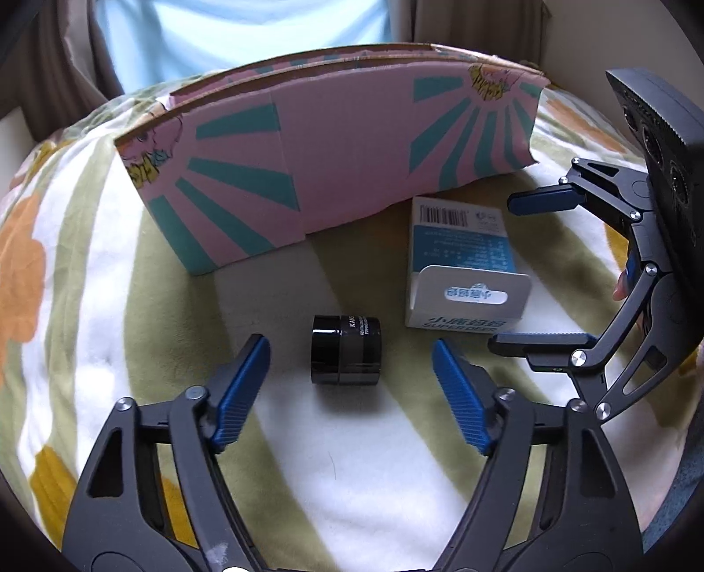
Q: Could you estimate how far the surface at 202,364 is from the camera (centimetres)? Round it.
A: Approx. 13 centimetres
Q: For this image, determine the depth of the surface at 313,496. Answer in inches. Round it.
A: Approx. 4 inches
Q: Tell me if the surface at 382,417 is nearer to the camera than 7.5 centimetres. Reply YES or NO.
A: NO
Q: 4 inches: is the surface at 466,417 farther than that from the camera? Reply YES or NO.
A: NO
